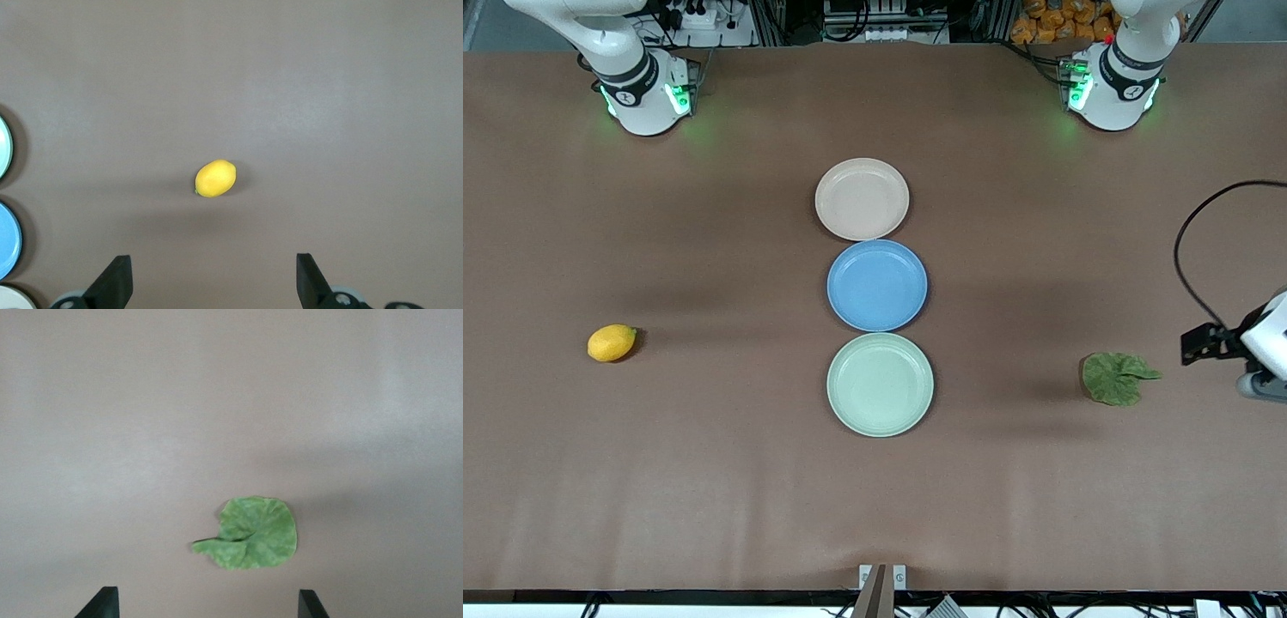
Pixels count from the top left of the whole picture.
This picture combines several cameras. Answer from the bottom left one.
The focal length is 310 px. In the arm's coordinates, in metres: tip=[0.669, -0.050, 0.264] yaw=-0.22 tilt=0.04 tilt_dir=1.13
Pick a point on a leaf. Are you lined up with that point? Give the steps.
Leaf: pixel (249, 543)
Where the gripper would land: (219, 524)
Error right in the picture ≈ 0.041 m
Error up in the picture ≈ -0.028 m
Picture right, in the arm's axes = (cos(yaw), sin(yaw)) = (cos(-0.22), sin(-0.22)) = (0.976, -0.218)
Picture up, in the arm's axes = (-sin(yaw), cos(yaw)) = (0.218, 0.976)
Move = error right × picture right + error up × picture up = 0.041 × (0.976, -0.218) + (-0.028) × (0.218, 0.976) = (0.034, -0.036) m
Target = tip + move = (0.669, -0.050) + (0.034, -0.036) = (0.703, -0.086) m
Length of the move = √(0.034² + (-0.036)²) = 0.050 m
Lined up (within 0.02 m)? 0.050 ≥ 0.02, so no
